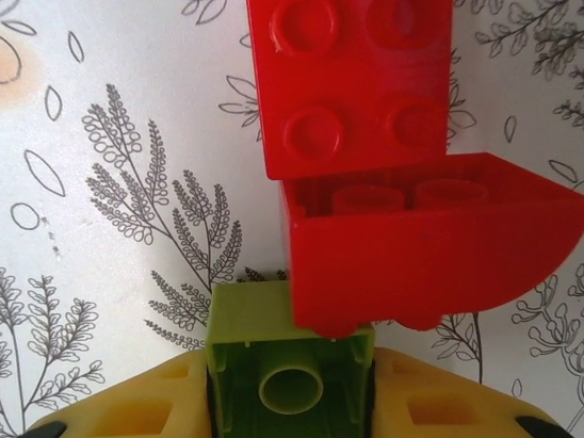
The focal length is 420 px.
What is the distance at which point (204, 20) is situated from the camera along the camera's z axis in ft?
0.254

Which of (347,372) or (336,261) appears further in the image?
(347,372)

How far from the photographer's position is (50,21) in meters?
0.075

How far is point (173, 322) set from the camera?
0.102 meters

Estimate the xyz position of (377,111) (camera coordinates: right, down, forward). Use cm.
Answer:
(1.4, -1.8, 6.8)

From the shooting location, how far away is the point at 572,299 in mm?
111

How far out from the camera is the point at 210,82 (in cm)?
8.2

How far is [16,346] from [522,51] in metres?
0.134

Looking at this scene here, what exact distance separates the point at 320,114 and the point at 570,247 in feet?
0.149

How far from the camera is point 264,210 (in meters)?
0.093

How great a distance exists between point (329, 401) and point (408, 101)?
0.065 meters

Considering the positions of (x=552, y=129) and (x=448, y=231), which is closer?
(x=448, y=231)

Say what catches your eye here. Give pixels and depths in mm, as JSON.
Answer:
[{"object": "lime lego", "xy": [260, 326], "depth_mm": 82}, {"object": "table", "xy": [100, 226], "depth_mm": 91}]

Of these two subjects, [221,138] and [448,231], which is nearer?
[448,231]

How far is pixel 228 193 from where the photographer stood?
9.1cm

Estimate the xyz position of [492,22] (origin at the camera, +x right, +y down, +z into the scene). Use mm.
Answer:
(40, -39, 82)

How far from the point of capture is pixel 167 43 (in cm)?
7.8

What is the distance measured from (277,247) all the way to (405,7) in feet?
0.182
